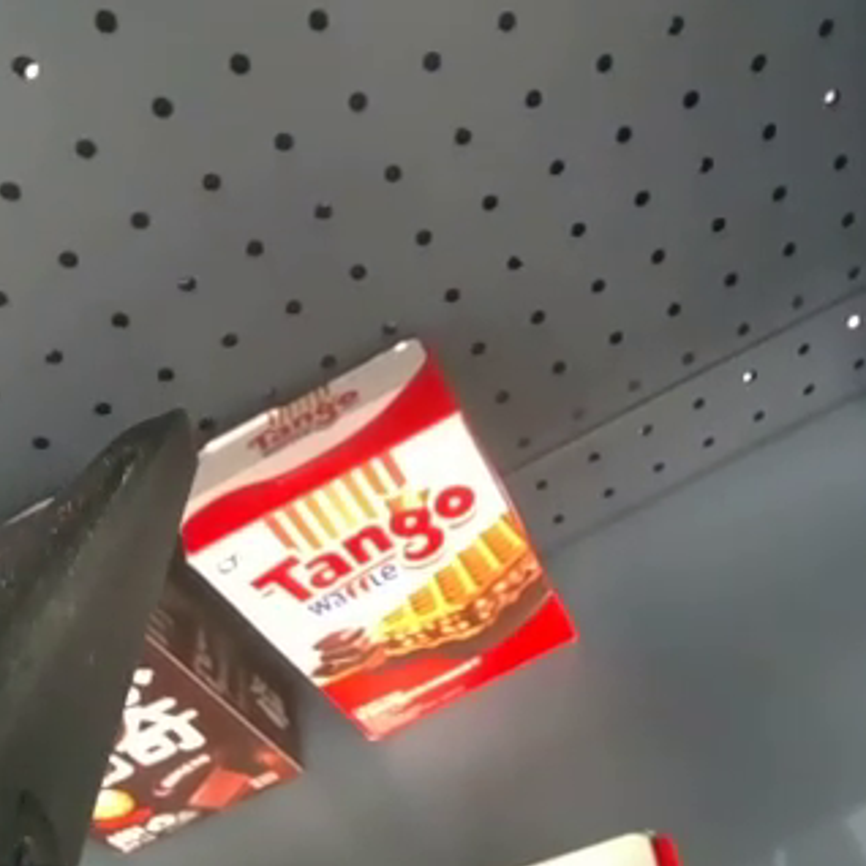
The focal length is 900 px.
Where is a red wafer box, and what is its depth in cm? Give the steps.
Location: (377, 559)
Opposite edges: (243, 615), (503, 482)
Span in pixels = sqrt((503 - 243)^2 + (615 - 482)^2) = 292 px
True span ≈ 9.9 cm
Depth = focal length * true span / span in pixels = 900 * 9.9 / 292 = 30.5 cm
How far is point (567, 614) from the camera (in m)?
0.380
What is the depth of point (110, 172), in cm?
26.0
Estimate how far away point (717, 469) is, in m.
0.402
